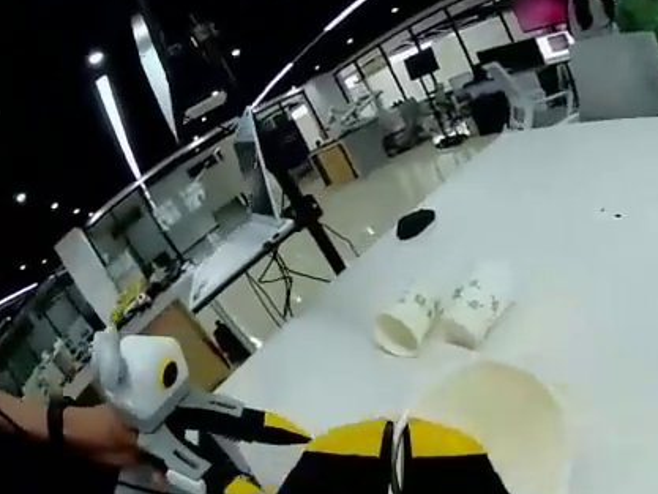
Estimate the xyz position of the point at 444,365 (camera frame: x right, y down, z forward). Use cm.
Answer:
(13.1, 14.0, 35.4)

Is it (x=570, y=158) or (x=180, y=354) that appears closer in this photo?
(x=180, y=354)

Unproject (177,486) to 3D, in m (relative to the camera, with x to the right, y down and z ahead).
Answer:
(-0.136, 0.190, 0.199)

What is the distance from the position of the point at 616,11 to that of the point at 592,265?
6.420 feet

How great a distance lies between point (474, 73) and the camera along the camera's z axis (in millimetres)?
3659

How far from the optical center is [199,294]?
0.645 metres

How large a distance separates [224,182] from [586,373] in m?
6.304

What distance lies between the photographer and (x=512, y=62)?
2978mm

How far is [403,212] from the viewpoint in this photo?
2.877m

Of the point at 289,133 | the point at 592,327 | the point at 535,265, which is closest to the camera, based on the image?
the point at 592,327

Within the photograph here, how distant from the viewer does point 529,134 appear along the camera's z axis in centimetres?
88.4

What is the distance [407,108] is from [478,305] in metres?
5.222

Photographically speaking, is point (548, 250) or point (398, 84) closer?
point (548, 250)

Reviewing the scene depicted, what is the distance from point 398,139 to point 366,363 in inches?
201.46

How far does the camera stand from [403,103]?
491.4 cm

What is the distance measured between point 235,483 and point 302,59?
593.6 centimetres

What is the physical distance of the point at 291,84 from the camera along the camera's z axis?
18.796 feet

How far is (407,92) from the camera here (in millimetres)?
4964

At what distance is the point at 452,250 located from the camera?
1.832 feet

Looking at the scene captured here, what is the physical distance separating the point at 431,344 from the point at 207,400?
0.275 metres

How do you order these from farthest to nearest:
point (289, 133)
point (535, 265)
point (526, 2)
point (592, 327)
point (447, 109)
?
point (289, 133) > point (447, 109) > point (526, 2) > point (535, 265) > point (592, 327)

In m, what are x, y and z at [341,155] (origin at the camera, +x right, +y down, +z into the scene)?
(0.163, -1.391, 4.935)

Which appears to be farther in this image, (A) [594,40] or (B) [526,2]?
(B) [526,2]
